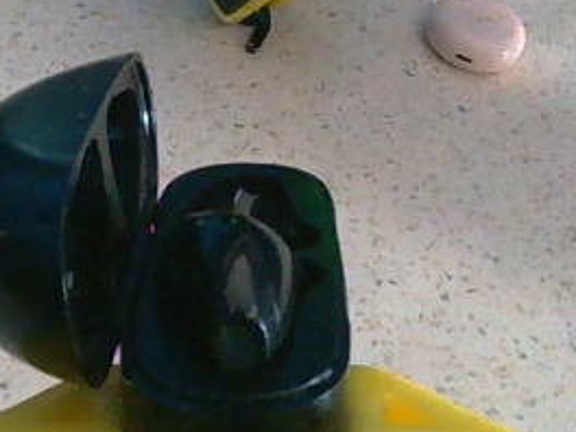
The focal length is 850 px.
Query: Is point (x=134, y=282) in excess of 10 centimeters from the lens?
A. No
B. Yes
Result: A.
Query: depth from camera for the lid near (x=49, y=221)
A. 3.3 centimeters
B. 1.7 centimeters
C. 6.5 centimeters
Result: C.
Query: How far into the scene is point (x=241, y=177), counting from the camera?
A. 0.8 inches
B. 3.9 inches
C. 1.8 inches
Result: B.
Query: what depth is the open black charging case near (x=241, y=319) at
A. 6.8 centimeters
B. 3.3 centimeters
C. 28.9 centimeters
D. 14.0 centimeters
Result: A.
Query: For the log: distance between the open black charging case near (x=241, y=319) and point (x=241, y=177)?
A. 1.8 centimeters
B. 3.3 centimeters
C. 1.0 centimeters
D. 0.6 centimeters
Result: B.
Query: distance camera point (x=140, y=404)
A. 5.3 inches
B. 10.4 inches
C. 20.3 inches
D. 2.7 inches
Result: D.
